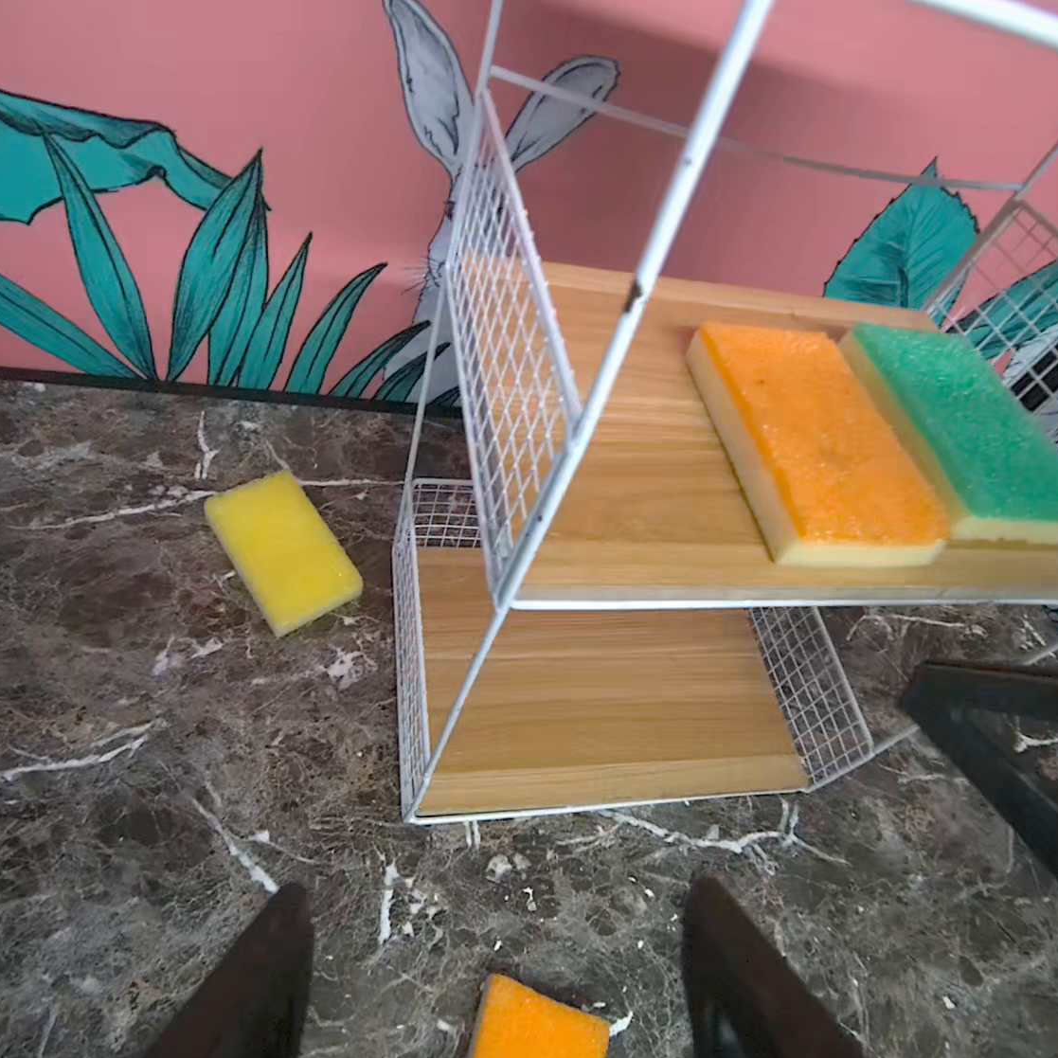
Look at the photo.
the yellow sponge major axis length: 0.118 metres.
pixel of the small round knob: Not in the image.
